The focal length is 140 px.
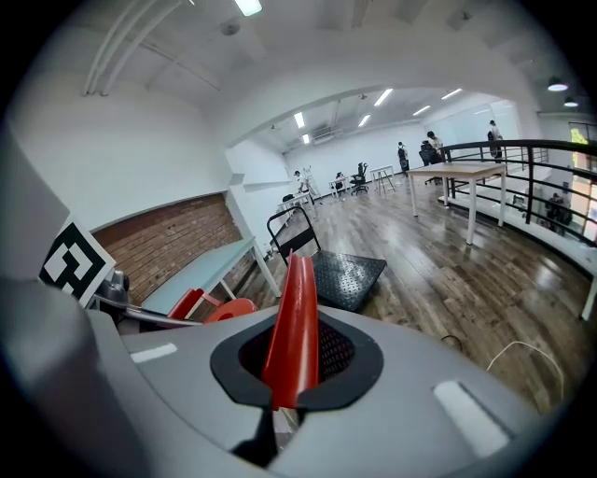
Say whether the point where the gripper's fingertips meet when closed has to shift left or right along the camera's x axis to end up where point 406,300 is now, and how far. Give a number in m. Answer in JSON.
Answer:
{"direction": "right", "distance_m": 0.810}

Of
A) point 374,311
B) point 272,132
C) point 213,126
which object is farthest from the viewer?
point 272,132

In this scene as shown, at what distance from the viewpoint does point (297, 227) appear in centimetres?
386.0

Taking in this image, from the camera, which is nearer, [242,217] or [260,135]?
[242,217]

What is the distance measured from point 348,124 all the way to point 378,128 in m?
1.48

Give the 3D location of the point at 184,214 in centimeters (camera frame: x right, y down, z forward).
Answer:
(-134.1, -25.8, 134.6)

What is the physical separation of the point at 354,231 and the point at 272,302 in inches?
66.90

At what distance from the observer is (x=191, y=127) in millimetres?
1414

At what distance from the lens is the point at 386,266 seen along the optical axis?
127.5 cm

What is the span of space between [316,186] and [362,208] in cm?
407.4

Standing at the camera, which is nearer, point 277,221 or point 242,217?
point 242,217

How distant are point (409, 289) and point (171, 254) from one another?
2.17m

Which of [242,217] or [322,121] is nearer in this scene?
[242,217]

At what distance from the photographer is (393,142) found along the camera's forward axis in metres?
5.25

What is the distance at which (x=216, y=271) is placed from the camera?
78.8cm

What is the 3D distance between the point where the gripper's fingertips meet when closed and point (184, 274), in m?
1.32

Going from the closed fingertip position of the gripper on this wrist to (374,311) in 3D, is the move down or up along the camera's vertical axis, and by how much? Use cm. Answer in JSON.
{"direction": "down", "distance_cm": 51.1}

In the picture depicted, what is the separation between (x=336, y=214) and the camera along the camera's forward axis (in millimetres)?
3635

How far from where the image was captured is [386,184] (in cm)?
463.2

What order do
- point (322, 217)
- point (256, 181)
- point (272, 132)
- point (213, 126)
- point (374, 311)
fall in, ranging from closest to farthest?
point (374, 311) → point (213, 126) → point (256, 181) → point (322, 217) → point (272, 132)

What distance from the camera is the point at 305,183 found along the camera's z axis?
5672 millimetres

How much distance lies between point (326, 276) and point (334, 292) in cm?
22.2

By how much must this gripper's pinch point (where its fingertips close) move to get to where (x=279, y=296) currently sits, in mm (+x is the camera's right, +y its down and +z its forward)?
(-220, 601, 1351)

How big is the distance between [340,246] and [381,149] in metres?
6.45

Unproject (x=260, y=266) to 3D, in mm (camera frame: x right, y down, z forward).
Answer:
(-386, 294, 1330)

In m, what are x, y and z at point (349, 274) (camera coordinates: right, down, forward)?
(0.431, 0.328, 1.172)

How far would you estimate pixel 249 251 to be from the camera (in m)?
2.40
